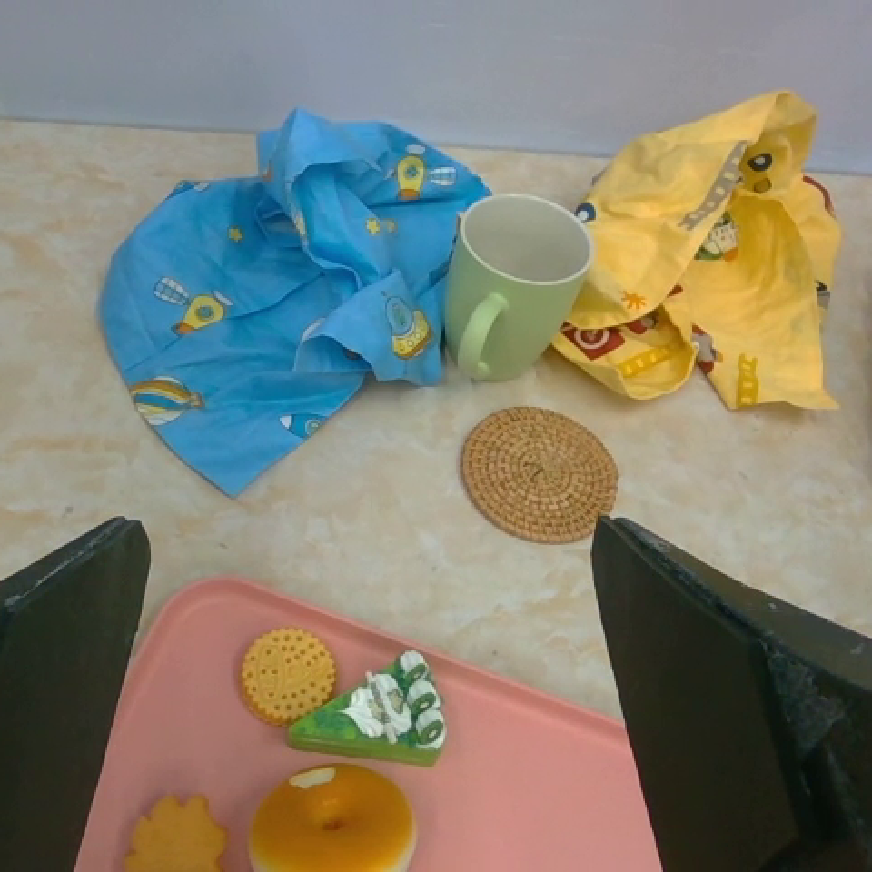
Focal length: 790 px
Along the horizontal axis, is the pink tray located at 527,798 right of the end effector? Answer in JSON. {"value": true}
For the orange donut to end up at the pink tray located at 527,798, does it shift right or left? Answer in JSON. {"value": "right"}
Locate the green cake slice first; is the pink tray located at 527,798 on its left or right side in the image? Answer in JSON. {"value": "right"}
